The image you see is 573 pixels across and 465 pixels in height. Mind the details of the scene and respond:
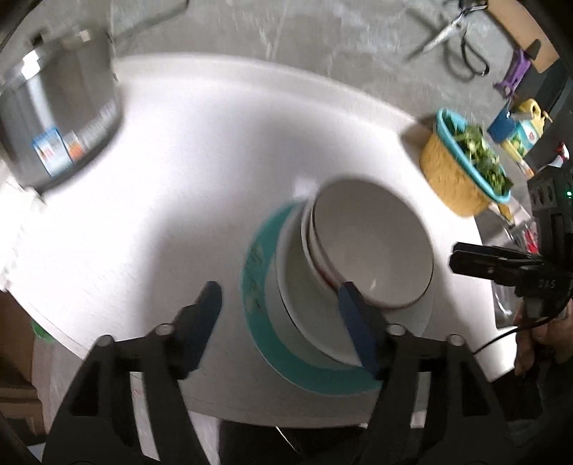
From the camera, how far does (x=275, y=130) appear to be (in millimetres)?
369

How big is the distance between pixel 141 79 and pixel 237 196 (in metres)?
0.450

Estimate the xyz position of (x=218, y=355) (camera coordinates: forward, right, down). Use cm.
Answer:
(22.2, -7.2, 13.8)

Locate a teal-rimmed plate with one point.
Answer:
[258, 322]

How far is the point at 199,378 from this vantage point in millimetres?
204

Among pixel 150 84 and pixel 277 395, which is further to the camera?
pixel 150 84

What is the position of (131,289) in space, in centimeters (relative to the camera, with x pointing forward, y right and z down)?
(22.8, -18.8, 6.8)

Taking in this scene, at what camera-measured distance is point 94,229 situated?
242 millimetres

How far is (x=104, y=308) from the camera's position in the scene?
208 mm

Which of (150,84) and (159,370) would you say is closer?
(159,370)

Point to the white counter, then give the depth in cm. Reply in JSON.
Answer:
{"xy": [215, 161], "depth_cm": 32.1}

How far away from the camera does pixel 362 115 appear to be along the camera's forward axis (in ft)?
1.459

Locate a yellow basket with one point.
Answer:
[462, 172]

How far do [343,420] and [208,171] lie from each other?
40.3 cm

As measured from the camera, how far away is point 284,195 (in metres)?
0.321

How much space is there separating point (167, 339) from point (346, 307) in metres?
0.082

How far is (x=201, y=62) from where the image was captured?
0.369m

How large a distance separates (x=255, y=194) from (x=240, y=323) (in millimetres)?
176

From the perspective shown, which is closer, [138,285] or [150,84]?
[138,285]

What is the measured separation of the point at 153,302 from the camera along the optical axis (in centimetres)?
22.9

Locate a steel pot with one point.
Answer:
(61, 118)
